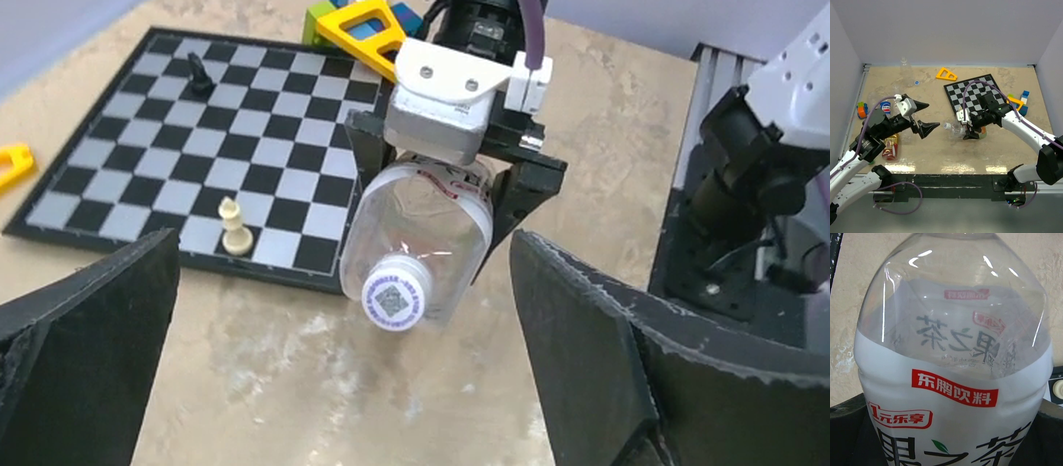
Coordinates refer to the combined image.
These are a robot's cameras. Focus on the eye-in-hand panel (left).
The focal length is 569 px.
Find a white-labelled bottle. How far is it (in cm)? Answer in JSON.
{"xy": [420, 231], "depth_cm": 29.4}
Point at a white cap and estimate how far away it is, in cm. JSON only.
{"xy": [396, 298], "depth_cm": 25.0}
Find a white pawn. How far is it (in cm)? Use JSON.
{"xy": [235, 227], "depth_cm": 46.8}
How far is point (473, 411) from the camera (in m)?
0.430
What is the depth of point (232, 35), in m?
0.696
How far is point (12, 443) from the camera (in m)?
0.079
